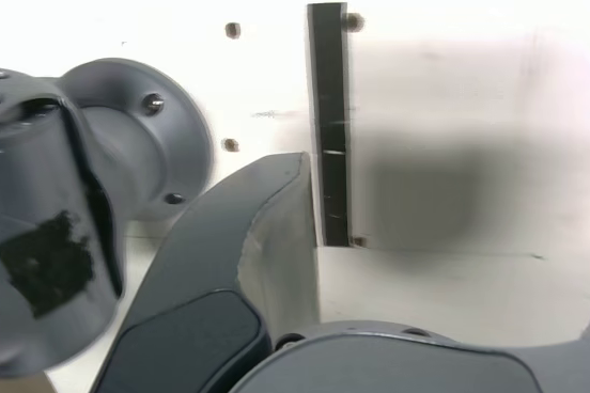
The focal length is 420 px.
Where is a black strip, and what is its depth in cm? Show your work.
Position in the image: (329, 121)
Opposite edges: (328, 3), (331, 246)
Apparent size = sqrt((331 - 328)^2 + (246 - 3)^2) = 243 px
True size: about 14.8 cm
Depth = focal length * true size / apparent size = 420 * 14.8 / 243 = 25.6 cm
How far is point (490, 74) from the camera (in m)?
0.21
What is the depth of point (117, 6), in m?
0.22
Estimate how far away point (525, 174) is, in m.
0.24
